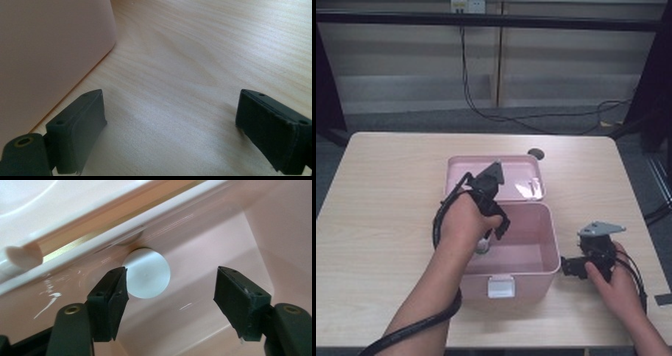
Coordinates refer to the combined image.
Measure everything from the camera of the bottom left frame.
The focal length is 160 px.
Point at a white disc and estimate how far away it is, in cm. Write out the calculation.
Position in the image: (146, 272)
Opposite edges: (142, 248), (152, 297)
Span in the image = sqrt((152 - 142)^2 + (297 - 248)^2) = 50 px
Real span: about 4.0 cm
Depth = focal length * real span / span in the image = 160 * 4.0 / 50 = 12.8 cm
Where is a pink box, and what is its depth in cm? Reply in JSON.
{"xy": [206, 246], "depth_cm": 18.7}
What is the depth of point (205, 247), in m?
0.187
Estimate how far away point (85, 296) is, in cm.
17.8
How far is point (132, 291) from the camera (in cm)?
12.8
